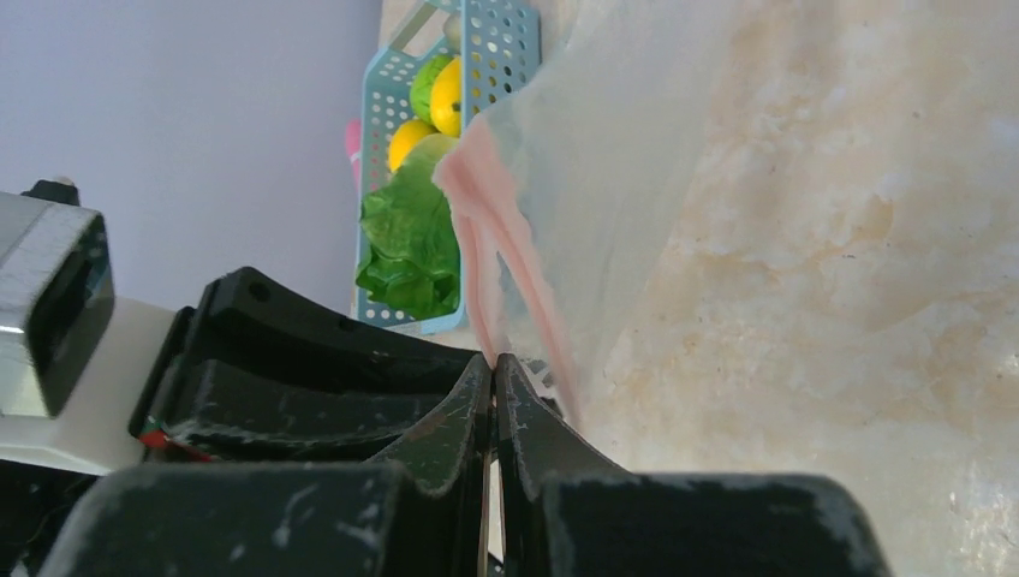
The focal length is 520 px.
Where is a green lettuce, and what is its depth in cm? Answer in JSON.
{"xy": [409, 269], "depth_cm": 37.5}
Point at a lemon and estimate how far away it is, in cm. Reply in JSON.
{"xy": [447, 81], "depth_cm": 40.3}
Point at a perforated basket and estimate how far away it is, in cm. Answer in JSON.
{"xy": [500, 39], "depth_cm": 41.4}
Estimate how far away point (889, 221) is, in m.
0.229
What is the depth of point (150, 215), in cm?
67.5
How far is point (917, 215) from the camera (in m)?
0.221
